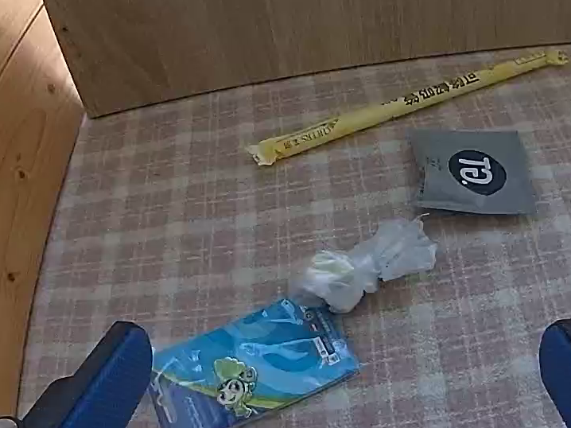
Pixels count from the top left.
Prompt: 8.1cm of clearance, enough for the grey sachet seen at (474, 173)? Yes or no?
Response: Yes

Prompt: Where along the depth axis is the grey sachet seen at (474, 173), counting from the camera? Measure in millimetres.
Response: 257mm

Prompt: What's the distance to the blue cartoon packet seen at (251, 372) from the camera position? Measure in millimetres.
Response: 202mm

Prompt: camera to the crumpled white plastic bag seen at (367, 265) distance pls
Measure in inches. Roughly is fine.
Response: 9in

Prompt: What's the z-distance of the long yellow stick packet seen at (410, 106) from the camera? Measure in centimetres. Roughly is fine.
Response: 29cm

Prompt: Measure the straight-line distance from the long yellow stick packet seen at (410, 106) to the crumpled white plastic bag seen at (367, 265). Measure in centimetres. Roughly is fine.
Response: 11cm

